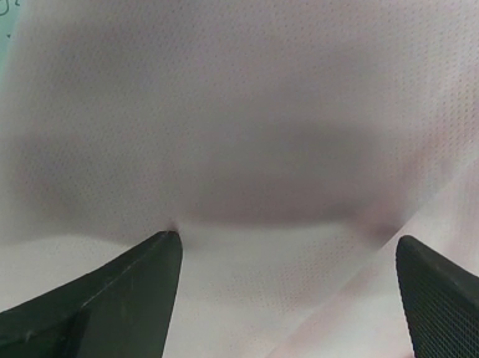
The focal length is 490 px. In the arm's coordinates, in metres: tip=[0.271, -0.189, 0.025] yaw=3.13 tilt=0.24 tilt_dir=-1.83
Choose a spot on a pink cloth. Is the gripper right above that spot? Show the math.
Pink cloth: pixel (291, 75)
Spot straight below the gripper: (283, 225)
Gap right in the picture: about 0.002 m
Gap up in the picture: about 0.053 m
Picture right, in the arm's axes = (cos(yaw), sin(yaw)) = (cos(3.13), sin(3.13)) = (-1.000, 0.012)
Picture up, in the arm's axes = (-sin(yaw), cos(yaw)) = (-0.012, -1.000)
Move = gap right * picture right + gap up * picture up = 0.002 * (-1.000, 0.012) + 0.053 * (-0.012, -1.000) = (-0.003, -0.053) m
Target = tip + move = (0.271, -0.189) + (-0.003, -0.053) = (0.268, -0.242) m
Length of the move = sqrt((-0.003)^2 + (-0.053)^2) = 0.053 m
Lined up (within 0.02 m)? 0.053 >= 0.02, so no
